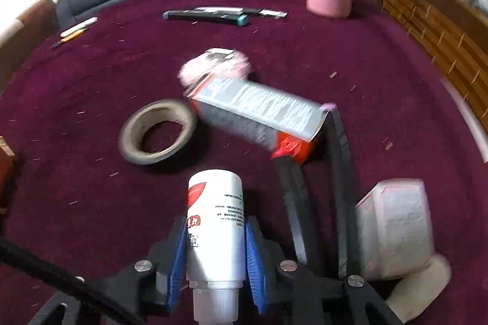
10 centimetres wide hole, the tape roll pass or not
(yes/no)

yes

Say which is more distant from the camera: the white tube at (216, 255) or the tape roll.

tape roll

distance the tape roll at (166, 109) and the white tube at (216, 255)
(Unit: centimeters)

11.8

